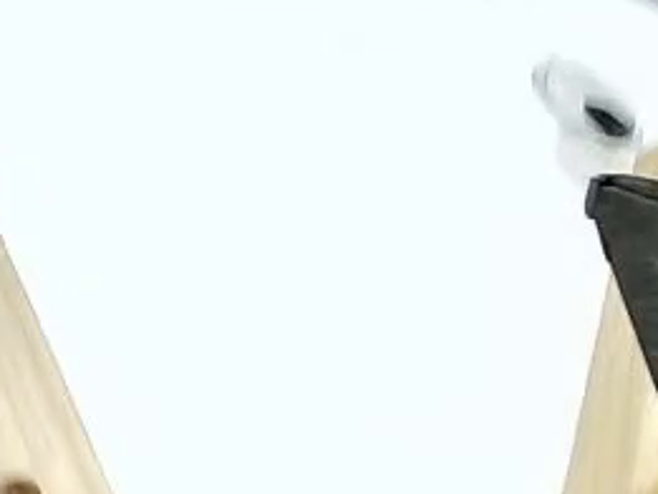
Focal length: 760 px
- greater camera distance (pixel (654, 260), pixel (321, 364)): pixel (321, 364)
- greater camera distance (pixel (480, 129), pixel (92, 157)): pixel (480, 129)
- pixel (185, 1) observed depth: 11.4 inches
